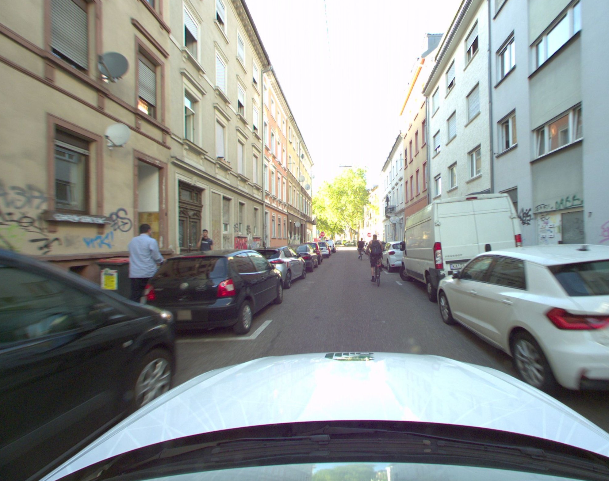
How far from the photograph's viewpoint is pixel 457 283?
4659 millimetres

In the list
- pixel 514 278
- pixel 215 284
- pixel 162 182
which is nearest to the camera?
pixel 514 278

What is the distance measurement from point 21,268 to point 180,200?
1023cm

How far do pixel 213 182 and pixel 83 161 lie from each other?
20.5 feet

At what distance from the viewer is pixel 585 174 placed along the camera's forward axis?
631cm

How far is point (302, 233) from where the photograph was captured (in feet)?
135

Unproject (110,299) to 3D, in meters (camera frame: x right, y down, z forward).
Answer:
(-1.54, 0.47, 2.67)

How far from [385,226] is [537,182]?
36.8 m

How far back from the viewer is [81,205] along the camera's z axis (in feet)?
26.5

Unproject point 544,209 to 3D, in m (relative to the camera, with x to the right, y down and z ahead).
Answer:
(7.15, -0.90, 7.92)

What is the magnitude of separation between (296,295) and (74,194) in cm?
599

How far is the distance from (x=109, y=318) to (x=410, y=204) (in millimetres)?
26596

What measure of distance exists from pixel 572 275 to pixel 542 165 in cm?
748

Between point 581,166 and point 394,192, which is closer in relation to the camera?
point 581,166

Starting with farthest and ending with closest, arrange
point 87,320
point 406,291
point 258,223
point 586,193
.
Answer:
point 258,223 → point 406,291 → point 586,193 → point 87,320

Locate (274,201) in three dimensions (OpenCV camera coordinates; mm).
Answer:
(-2321, -3197, 25448)

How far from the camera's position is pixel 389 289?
9109 millimetres

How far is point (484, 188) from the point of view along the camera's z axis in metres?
11.6

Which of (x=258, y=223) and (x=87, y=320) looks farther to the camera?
(x=258, y=223)

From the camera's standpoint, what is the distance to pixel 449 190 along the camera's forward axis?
16.0 meters

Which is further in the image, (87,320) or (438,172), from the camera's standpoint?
(438,172)

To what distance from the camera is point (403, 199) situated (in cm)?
2924

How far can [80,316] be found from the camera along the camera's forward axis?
2404mm
